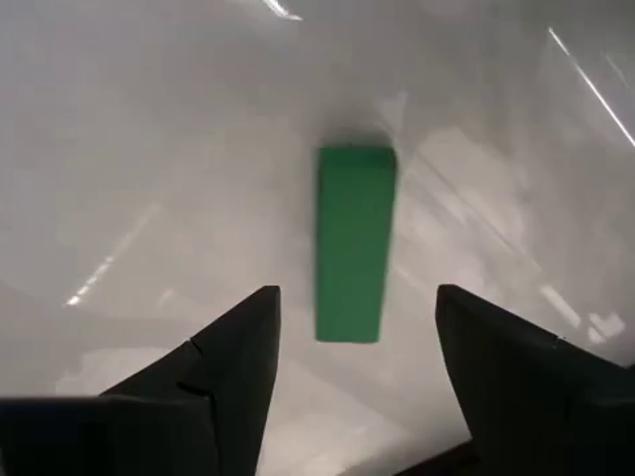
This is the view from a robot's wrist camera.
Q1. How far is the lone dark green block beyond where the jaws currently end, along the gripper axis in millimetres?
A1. Around 38 millimeters forward.

